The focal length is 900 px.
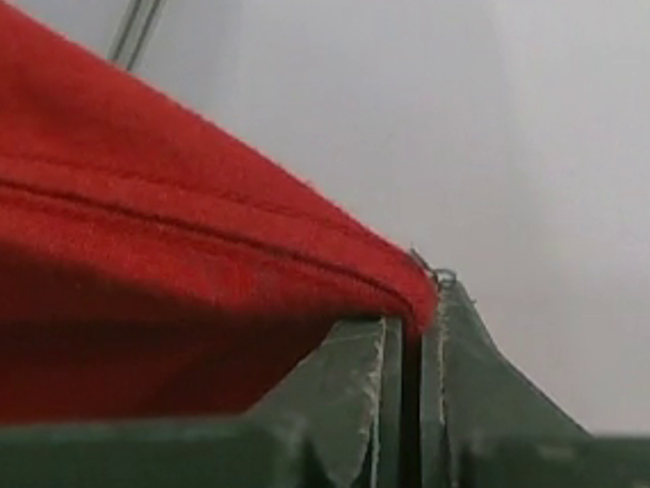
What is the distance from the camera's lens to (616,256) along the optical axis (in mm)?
835

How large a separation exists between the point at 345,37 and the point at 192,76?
0.242m

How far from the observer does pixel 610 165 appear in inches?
32.60

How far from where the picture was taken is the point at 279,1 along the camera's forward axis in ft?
3.440

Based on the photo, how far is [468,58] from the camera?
90.7 cm

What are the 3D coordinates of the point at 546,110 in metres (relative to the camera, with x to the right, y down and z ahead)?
(0.219, -0.132, 0.861)

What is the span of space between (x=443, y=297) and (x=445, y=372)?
3.1 cm

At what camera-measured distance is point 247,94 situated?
43.09 inches

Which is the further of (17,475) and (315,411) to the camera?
(315,411)

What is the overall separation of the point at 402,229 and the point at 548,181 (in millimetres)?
182

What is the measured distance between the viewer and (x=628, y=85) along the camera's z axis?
31.76 inches

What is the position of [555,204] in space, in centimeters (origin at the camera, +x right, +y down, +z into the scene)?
(22.9, -4.0, 86.8)

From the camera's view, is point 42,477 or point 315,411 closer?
point 42,477

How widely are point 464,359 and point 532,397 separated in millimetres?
12

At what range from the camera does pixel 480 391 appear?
0.299ft

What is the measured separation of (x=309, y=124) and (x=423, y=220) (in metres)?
0.186

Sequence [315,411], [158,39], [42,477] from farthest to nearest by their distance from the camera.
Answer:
1. [158,39]
2. [315,411]
3. [42,477]

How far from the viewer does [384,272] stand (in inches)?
5.26

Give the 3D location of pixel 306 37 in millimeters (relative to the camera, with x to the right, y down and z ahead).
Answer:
(-20, -239, 1031)

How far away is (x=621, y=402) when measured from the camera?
852 millimetres

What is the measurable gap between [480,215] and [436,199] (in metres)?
0.055

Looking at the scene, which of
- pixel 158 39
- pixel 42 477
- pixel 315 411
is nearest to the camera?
pixel 42 477
